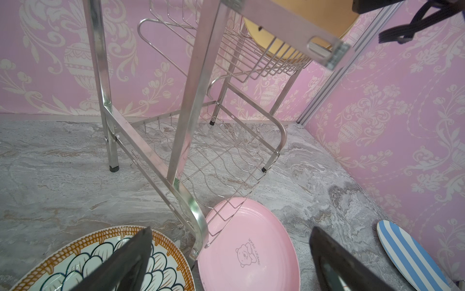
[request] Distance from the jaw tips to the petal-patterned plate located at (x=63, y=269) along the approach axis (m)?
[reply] 0.057 m.
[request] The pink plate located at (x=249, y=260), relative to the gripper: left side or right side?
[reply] Right.
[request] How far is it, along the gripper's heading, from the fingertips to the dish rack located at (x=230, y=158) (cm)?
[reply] 35.5 cm.
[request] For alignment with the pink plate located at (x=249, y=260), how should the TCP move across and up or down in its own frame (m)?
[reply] Right 0.038 m, down 0.240 m.
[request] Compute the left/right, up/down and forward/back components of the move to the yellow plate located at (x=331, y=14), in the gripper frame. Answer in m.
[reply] Right 0.158 m, up 0.140 m, forward 0.241 m.
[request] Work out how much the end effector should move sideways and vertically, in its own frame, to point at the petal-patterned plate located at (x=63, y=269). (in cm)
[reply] Left 20.8 cm, down 13.7 cm.
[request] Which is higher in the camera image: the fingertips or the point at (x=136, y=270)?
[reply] The fingertips.
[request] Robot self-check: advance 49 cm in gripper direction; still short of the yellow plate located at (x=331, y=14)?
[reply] No.
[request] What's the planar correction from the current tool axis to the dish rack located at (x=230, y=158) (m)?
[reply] Right 0.003 m, down 0.169 m.
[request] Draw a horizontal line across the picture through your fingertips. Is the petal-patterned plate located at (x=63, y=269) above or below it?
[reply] Below.
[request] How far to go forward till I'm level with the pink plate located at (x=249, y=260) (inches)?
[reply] 4.9 in.
